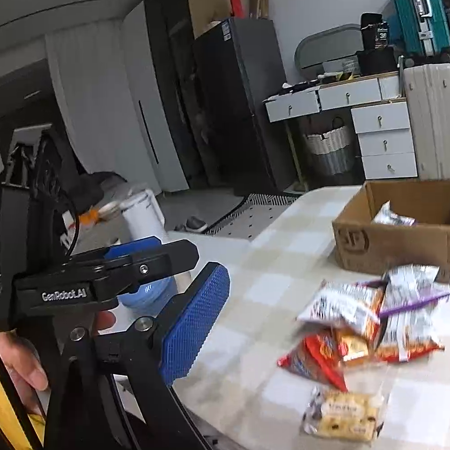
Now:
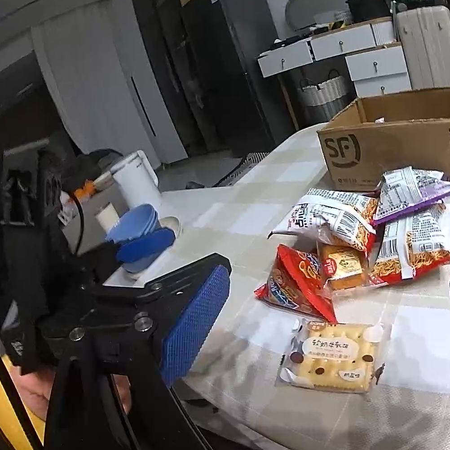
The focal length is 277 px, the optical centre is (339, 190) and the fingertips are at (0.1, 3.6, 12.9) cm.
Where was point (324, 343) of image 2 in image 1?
[338, 406]
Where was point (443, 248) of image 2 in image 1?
[432, 341]
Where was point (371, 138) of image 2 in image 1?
[379, 234]
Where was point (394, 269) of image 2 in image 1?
[393, 352]
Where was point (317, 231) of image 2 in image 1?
[334, 322]
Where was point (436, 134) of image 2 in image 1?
[435, 234]
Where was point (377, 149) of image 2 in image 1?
[384, 243]
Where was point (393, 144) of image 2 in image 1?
[398, 241]
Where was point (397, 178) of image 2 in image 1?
[400, 279]
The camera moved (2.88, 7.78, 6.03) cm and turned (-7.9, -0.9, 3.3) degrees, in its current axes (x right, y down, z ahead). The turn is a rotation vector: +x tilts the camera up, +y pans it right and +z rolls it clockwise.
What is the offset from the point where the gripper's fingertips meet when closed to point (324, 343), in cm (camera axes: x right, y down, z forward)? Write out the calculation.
Match in image 1: (338, 406)
Lens distortion: too large to triangulate
Depth by eye ≈ 22.4 cm
Right of the camera ≈ -1.4 cm
Down from the camera ≈ 14.0 cm
From the fingertips = (right, down, depth) − fingertips = (-1.4, 14.0, 22.4) − (0.1, 3.6, 12.9) = (-1.5, 10.4, 9.5) cm
Between the fingers? no
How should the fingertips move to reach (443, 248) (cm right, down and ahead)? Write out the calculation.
Match in image 1: (432, 341)
Lens distortion: too large to triangulate
Depth by eye ≈ 23.6 cm
Right of the camera ≈ 9.5 cm
Down from the camera ≈ 5.3 cm
From the fingertips = (right, down, depth) − fingertips = (9.5, 5.3, 23.6) − (0.1, 3.6, 12.9) = (9.4, 1.7, 10.7) cm
Between the fingers? no
